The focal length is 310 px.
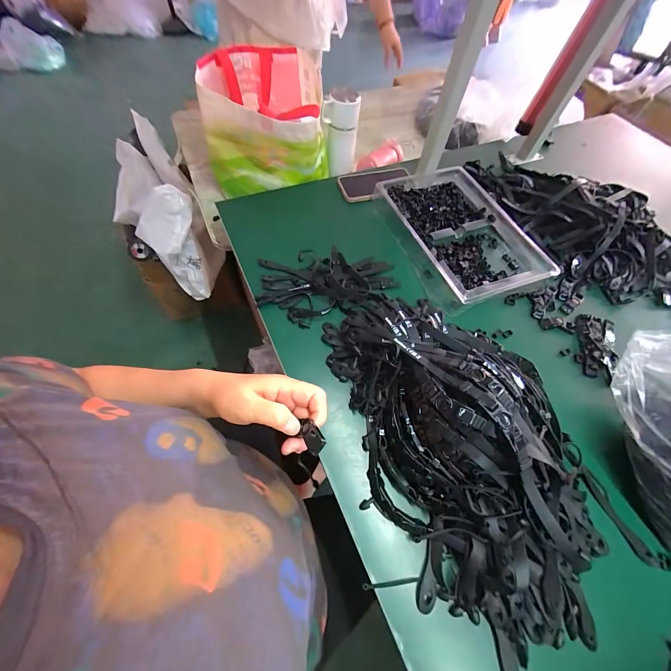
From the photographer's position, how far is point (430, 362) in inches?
14.44

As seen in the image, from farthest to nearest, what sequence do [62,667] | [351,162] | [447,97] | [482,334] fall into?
[351,162]
[447,97]
[482,334]
[62,667]

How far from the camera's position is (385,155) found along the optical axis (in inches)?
33.07

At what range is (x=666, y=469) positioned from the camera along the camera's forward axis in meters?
0.349

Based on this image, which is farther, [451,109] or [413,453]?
[451,109]

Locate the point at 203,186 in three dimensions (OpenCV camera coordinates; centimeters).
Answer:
(-34.0, -38.3, 78.6)

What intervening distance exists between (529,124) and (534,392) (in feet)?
2.390

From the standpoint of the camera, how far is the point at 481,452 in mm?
324

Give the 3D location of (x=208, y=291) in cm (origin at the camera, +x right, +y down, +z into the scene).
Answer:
(-40.6, -14.0, 98.0)

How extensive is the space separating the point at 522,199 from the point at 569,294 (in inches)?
9.52

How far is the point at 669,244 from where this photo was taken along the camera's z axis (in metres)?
0.649

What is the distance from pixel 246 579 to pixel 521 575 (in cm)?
26.0

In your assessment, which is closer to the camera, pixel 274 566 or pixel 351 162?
pixel 274 566

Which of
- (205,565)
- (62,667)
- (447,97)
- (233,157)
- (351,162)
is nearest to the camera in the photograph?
(62,667)

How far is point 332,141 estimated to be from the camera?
778 mm

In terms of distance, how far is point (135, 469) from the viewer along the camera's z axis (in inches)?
9.21

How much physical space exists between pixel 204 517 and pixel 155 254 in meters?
0.896

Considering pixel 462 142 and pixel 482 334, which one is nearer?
pixel 482 334

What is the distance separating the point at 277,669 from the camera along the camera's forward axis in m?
0.192

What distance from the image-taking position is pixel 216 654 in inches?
6.96

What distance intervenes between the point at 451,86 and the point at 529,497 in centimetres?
67.7

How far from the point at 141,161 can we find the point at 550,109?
4.238ft

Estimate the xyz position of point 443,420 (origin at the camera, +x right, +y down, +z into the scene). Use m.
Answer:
(0.117, 0.092, 0.332)
